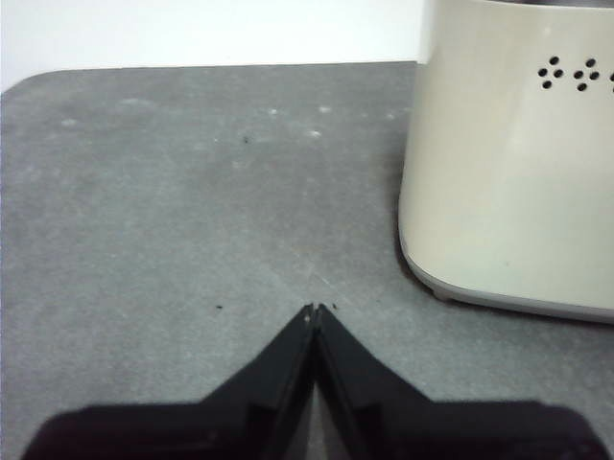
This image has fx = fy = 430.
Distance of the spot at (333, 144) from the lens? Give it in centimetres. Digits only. 45.6
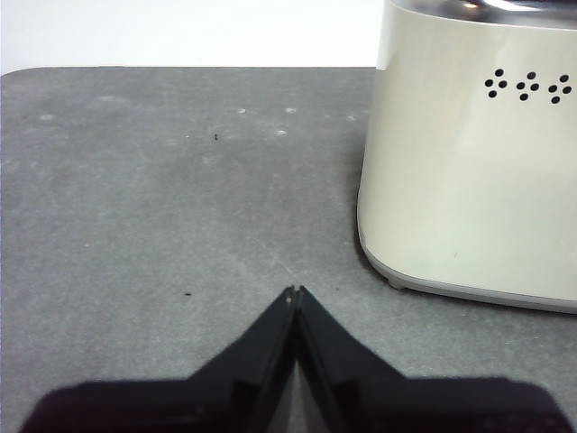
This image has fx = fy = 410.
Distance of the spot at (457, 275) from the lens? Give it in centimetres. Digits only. 24.5
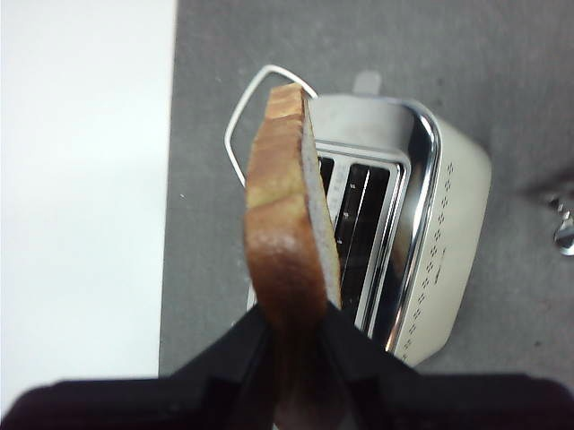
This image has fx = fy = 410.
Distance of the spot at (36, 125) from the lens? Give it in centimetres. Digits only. 60.4
